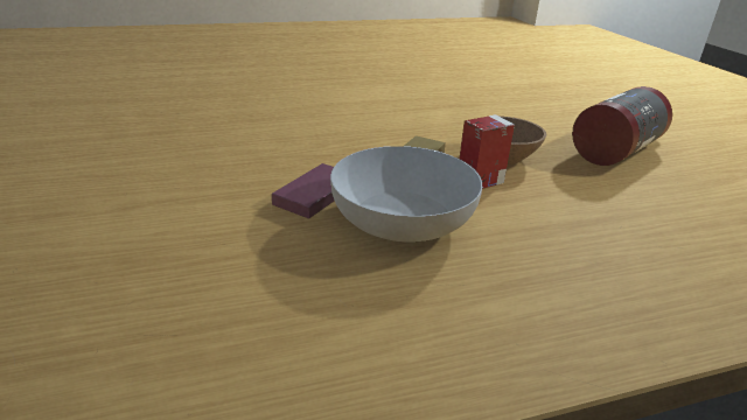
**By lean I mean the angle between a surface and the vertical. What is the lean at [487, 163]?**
0°

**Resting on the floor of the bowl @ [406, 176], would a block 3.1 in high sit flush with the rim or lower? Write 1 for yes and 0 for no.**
0

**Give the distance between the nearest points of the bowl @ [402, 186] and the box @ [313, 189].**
0.5 in

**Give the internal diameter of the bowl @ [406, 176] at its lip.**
5.1 in

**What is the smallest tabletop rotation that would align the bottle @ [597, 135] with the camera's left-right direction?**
43°

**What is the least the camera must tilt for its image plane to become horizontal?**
59°

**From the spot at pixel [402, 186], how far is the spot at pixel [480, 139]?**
3.4 in

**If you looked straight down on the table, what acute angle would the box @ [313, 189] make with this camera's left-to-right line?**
58°

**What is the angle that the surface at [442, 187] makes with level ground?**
46°

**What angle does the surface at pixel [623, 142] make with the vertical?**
0°

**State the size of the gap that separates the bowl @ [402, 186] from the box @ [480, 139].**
1.2 in

